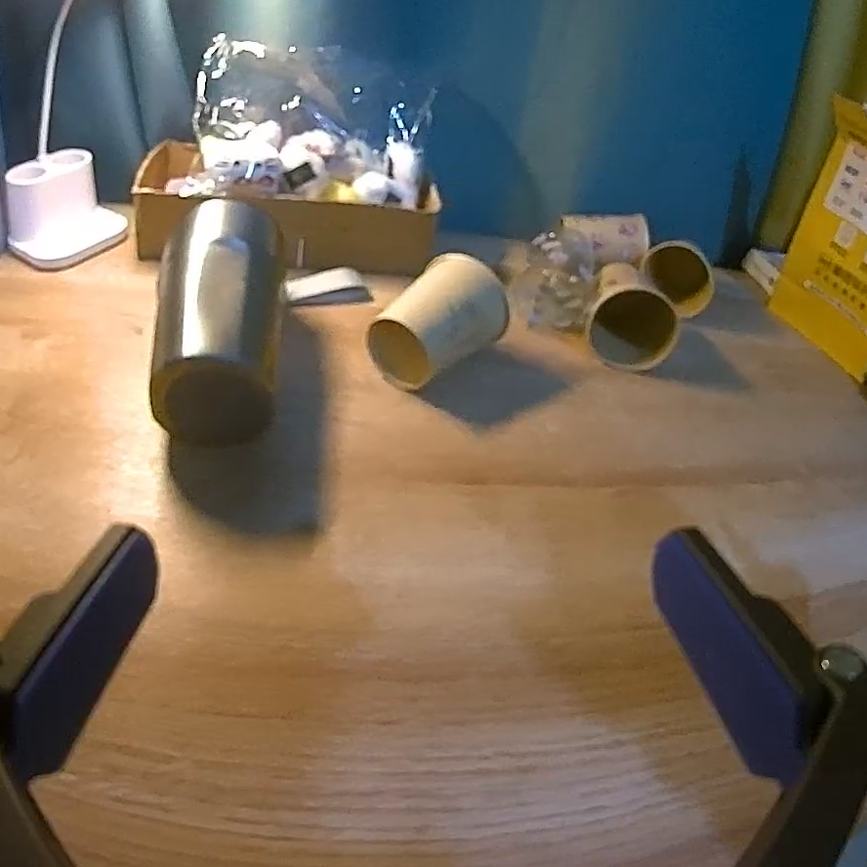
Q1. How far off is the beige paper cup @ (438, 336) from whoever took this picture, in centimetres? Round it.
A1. 37 cm

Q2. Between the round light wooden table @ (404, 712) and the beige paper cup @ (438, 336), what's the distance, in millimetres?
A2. 219 mm

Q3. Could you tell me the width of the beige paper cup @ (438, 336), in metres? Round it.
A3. 0.06 m

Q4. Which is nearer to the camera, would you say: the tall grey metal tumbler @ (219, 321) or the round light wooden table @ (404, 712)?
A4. the round light wooden table

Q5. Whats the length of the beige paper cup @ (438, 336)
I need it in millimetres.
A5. 103 mm

